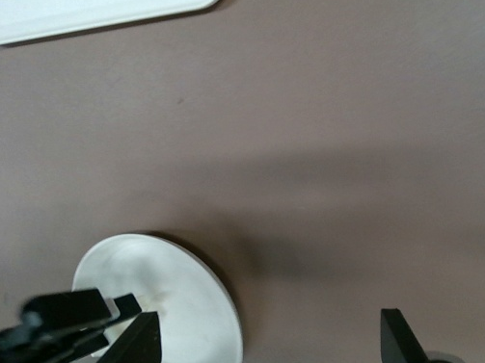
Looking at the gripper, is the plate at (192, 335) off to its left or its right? Left, as far as I can tell.
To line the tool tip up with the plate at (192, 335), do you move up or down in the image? The answer is down.
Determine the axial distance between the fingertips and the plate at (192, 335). Close to 0.211 metres.
